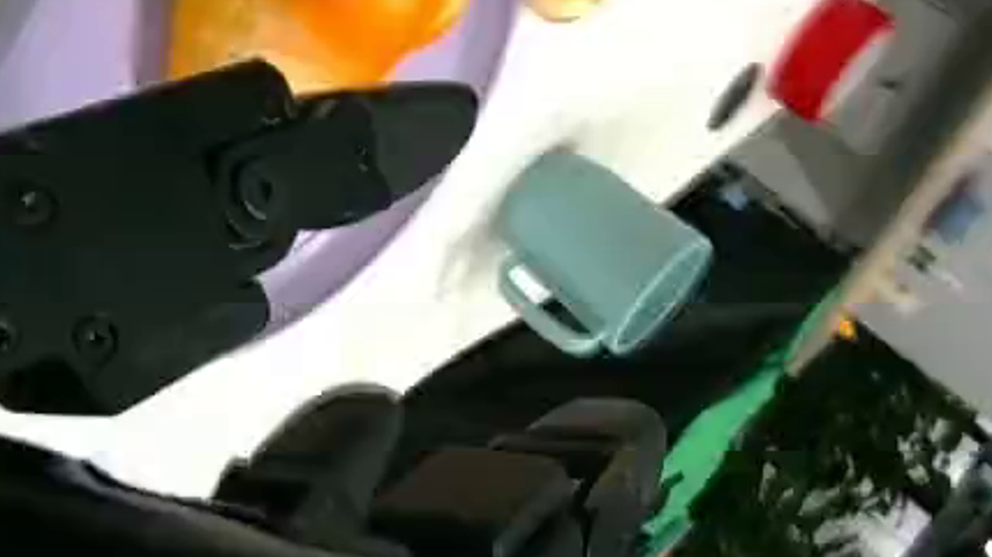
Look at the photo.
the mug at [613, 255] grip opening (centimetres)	12
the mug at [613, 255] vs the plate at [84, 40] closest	plate
